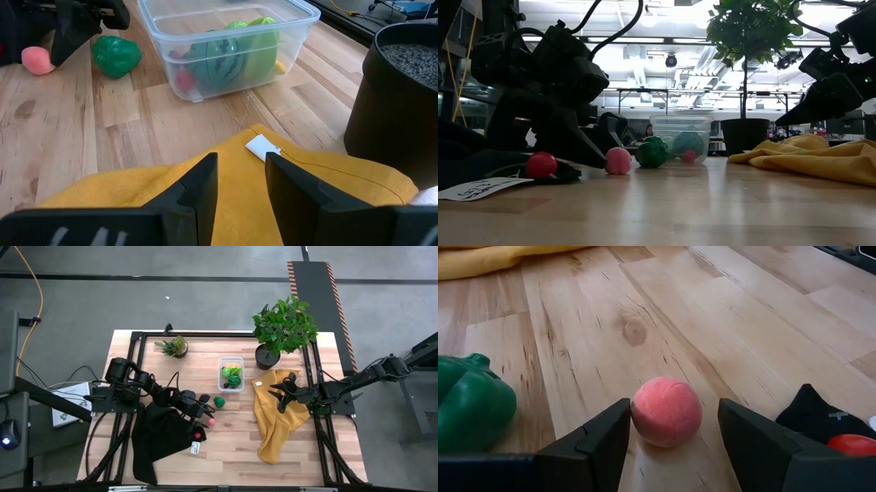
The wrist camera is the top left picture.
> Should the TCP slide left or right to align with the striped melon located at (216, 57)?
Left, judging by the image.
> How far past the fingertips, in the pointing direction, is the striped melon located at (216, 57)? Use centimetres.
Approximately 12.7cm.
